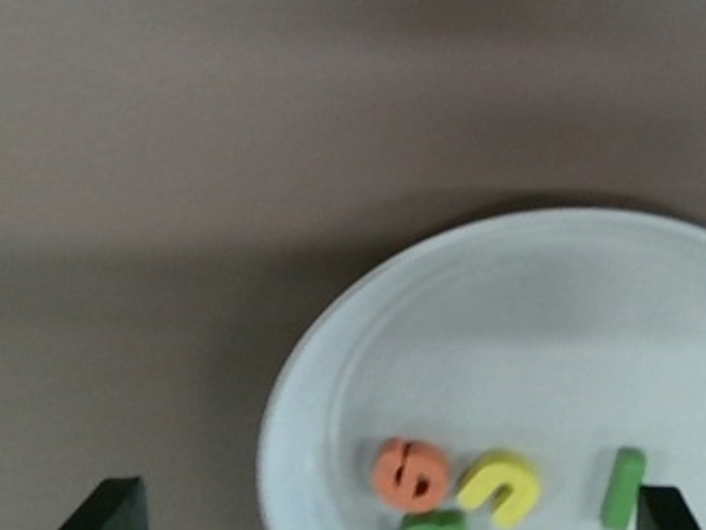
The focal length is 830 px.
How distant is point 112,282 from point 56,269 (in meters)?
0.019

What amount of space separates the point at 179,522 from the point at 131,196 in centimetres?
12.9

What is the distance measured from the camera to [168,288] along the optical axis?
283 mm

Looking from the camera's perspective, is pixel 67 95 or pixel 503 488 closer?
pixel 67 95

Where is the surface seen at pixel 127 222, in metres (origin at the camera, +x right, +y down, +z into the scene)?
(-0.071, -0.014, 0.275)

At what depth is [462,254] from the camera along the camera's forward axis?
0.821 ft

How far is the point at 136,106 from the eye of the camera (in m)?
0.258

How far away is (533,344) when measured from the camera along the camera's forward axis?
10.49 inches

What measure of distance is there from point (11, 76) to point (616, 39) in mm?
181

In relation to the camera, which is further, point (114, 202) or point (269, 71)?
point (114, 202)

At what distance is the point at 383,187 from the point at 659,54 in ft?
0.299

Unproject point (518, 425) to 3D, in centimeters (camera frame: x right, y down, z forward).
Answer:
(5.6, 5.4, 28.0)

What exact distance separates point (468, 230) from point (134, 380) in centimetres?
13.7

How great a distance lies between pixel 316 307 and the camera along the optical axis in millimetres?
278

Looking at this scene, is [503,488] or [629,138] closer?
[629,138]

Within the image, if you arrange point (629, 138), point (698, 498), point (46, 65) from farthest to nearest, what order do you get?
point (698, 498), point (46, 65), point (629, 138)

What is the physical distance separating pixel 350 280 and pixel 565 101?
0.089 metres

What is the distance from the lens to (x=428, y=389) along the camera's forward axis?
10.99 inches

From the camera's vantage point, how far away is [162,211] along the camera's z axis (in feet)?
0.891

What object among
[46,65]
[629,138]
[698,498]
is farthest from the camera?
[698,498]

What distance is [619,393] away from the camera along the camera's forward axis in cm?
26.9

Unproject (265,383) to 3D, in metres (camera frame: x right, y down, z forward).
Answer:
(-0.029, 0.040, 0.294)

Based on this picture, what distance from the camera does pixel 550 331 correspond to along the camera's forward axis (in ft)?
0.865
